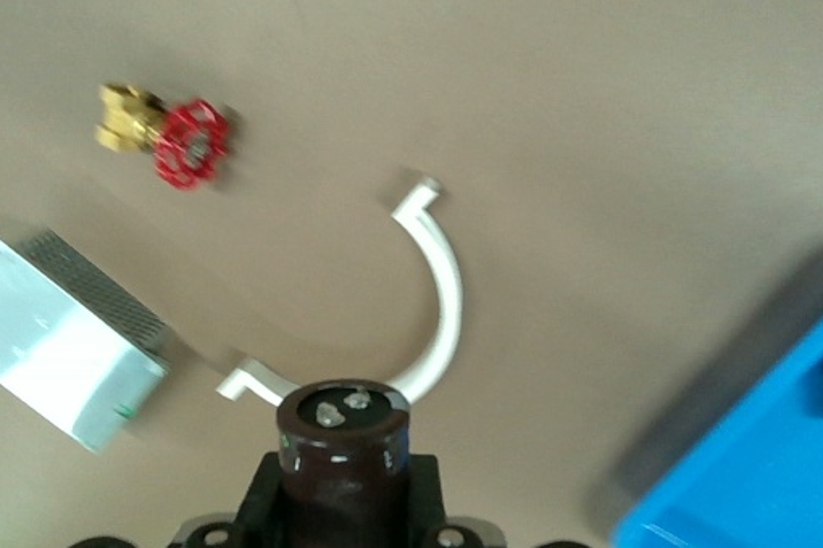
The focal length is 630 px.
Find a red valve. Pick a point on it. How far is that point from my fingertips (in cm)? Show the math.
Where the fingertips would meet: pixel (348, 510), depth ~ 16.4 cm
Red valve: pixel (194, 131), depth ~ 34.1 cm
Forward = object depth - fingertip depth = 34.1 - 16.4 = 17.7 cm
Right of the fingertips ~ -9.5 cm
Down from the fingertips ~ -14.1 cm
Distance = sqrt(forward**2 + right**2 + down**2) = sqrt(17.7**2 + (-9.5)**2 + (-14.1)**2) = 24.5 cm
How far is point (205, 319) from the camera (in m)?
0.426
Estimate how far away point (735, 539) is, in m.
0.426
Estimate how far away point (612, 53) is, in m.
0.331
